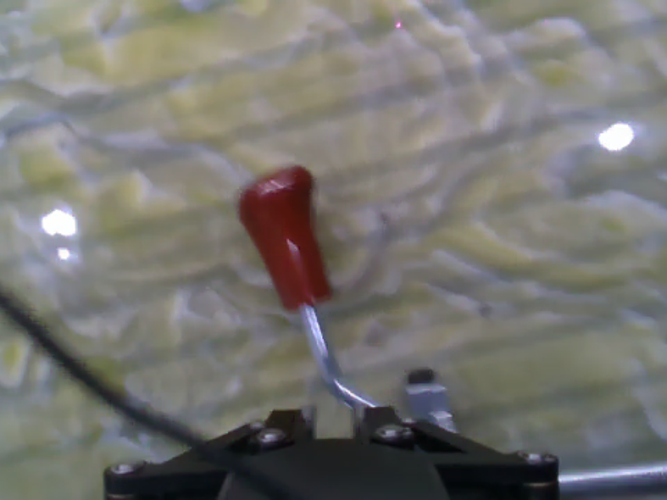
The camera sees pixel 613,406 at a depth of 0.38 m.
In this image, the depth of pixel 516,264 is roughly 0.37 m.
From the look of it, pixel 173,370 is 0.40 m from the camera.
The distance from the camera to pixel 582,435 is 0.38 m.
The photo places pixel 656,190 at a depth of 0.36 m.
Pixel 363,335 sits 0.39 m from the camera.
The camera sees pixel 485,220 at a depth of 0.37 m.
